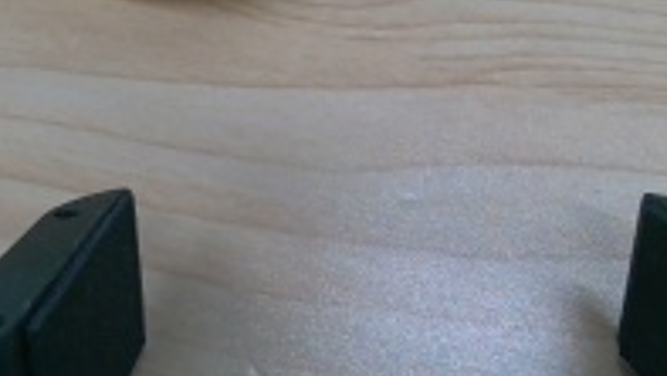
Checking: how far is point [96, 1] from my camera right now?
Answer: Somewhere near 0.135 meters.
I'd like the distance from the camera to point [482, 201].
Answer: 0.116 meters or so.
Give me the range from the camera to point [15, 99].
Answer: 0.124 meters from the camera.
